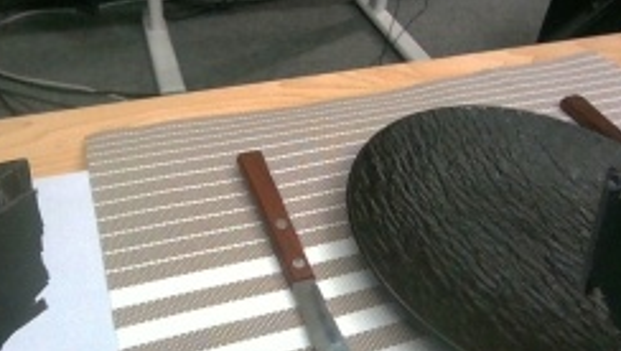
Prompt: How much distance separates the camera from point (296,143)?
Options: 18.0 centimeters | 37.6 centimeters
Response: 37.6 centimeters

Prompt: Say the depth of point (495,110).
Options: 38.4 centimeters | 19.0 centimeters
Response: 38.4 centimeters

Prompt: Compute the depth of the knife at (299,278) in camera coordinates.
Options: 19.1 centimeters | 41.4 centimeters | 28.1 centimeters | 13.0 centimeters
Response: 28.1 centimeters

